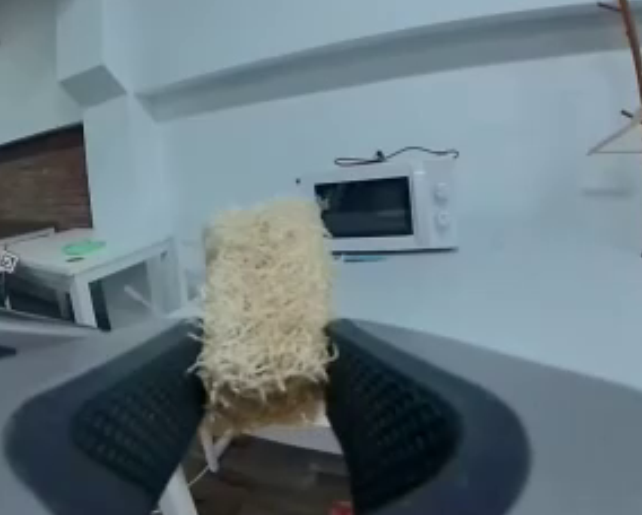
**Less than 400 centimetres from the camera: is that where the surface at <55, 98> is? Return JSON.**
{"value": true}

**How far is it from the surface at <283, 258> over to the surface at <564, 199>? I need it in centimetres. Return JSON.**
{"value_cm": 148.7}

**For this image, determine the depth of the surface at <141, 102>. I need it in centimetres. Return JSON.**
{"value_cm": 145.6}

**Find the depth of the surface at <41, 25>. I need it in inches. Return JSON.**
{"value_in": 58.4}

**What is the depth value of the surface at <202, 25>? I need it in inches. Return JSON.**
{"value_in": 47.9}

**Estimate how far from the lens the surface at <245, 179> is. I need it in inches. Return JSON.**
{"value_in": 60.5}

